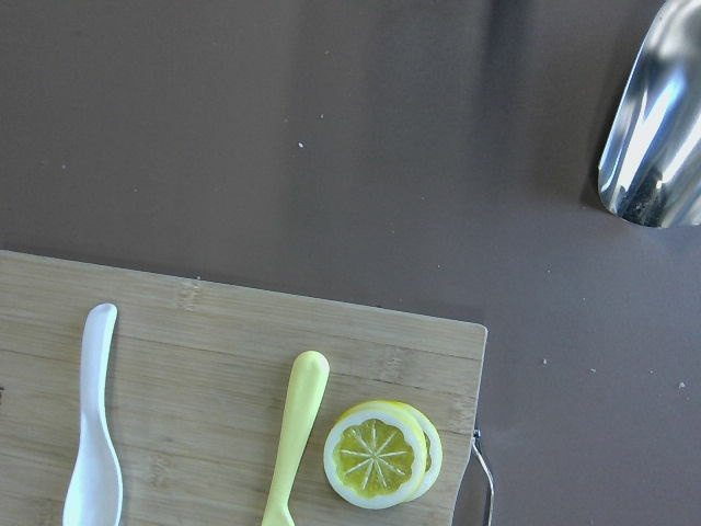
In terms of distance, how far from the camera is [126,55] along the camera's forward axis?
0.347 meters

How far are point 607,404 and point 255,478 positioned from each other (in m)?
0.219

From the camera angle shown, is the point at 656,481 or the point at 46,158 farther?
the point at 46,158

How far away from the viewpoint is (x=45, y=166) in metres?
0.351

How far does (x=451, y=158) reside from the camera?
0.322 meters

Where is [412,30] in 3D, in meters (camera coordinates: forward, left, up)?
(0.327, -0.039, 0.150)

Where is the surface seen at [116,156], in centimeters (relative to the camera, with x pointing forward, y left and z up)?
(34.6, 16.1, 7.2)

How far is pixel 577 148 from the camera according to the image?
0.314m

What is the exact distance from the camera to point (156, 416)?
31.7 cm

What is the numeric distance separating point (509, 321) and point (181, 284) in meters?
0.207

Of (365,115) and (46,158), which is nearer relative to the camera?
(365,115)

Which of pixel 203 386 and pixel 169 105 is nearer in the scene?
pixel 203 386

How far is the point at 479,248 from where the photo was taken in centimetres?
31.8

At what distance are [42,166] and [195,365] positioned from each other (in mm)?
179

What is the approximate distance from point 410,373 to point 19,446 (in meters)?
0.256

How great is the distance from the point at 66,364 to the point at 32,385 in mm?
27

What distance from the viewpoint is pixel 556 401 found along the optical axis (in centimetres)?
31.0

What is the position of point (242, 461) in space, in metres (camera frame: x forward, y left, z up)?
(0.311, 0.067, -0.123)

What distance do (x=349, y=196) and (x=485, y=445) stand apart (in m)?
0.178

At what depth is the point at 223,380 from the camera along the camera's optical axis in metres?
0.315

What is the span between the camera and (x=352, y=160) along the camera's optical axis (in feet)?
1.078
